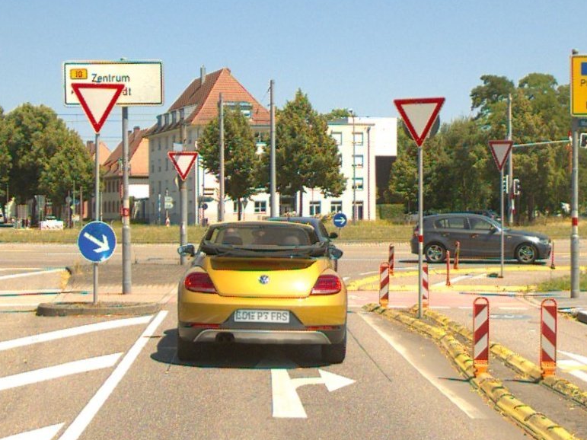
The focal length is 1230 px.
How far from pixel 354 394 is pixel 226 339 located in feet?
7.16

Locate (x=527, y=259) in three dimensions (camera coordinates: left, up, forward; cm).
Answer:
(-683, -108, 3596)

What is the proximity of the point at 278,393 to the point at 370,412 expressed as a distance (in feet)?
3.78

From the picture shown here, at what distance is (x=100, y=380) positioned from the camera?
37.3 feet

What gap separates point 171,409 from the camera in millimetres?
9750

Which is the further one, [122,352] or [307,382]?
[122,352]

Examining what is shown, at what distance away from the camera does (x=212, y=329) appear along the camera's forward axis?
12261 millimetres

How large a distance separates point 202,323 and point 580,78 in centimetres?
1307

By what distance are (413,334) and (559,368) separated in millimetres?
3677

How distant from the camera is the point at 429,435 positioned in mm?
8771

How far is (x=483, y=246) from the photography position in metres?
36.2

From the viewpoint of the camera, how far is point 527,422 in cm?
927

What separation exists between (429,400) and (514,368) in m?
2.15

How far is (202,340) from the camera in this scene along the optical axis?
12305 millimetres

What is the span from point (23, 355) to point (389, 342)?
4.47 m

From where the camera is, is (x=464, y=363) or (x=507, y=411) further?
(x=464, y=363)

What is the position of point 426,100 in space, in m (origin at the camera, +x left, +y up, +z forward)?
(-2.04, 1.74, 18.89)

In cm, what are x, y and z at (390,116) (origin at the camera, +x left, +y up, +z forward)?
(-151, 152, 1905)

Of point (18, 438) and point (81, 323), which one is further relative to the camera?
point (81, 323)

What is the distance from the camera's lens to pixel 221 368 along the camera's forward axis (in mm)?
12464

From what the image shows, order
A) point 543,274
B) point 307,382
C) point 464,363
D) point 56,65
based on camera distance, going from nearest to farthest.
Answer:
point 307,382 → point 464,363 → point 56,65 → point 543,274

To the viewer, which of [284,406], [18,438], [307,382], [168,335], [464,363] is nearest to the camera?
[18,438]

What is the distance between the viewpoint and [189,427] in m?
8.95
